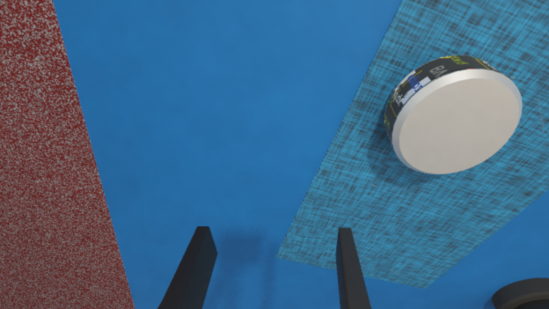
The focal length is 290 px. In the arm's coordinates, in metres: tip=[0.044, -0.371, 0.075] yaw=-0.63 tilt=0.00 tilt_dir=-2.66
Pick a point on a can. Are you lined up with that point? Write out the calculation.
Can: pixel (451, 114)
Spot straight below the gripper: (292, 71)
Gap right in the image ≈ 0.107 m
Gap up in the image ≈ -0.016 m
Image right, in the arm's axes = (cos(yaw), sin(yaw)) = (cos(-0.63), sin(-0.63)) = (0.808, -0.589)
Image up, in the arm's axes = (-sin(yaw), cos(yaw)) = (0.589, 0.808)
Move = gap right × image right + gap up × image up = 0.107 × (0.808, -0.589) + (-0.016) × (0.589, 0.808) = (0.077, -0.076) m
Goal = tip + move = (0.044, -0.371) + (0.077, -0.076) = (0.121, -0.447) m
Distance to move = √(0.077² + (-0.076)²) = 0.108 m
Lined up (within 0.02 m)? 0.108 ≥ 0.02, so no
